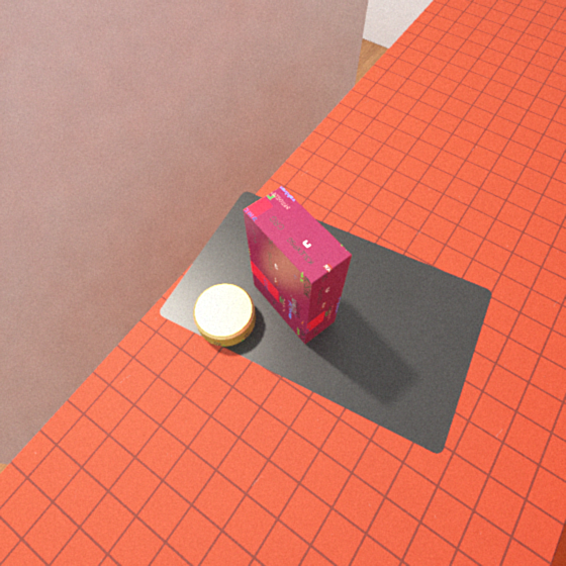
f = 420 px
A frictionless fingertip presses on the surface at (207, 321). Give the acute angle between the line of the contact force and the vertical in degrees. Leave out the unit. 0
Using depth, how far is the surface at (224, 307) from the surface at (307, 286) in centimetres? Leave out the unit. 18
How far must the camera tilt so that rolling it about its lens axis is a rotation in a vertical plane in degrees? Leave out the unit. 62
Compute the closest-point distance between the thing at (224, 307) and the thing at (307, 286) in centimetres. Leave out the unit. 2
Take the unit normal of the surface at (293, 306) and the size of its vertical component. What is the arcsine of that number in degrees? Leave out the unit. 0
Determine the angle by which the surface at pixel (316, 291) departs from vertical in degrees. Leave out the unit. 0
